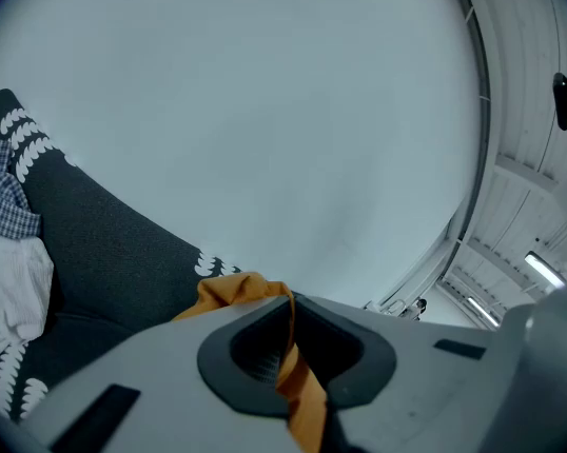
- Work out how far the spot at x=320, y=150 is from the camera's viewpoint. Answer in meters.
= 0.38
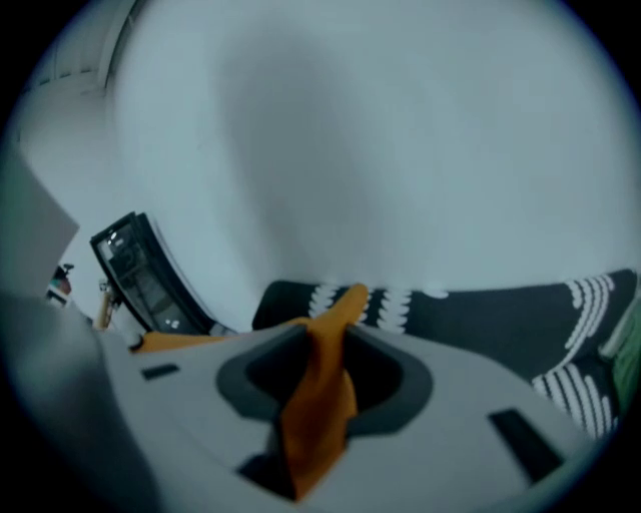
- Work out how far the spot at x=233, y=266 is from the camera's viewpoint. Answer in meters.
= 0.41
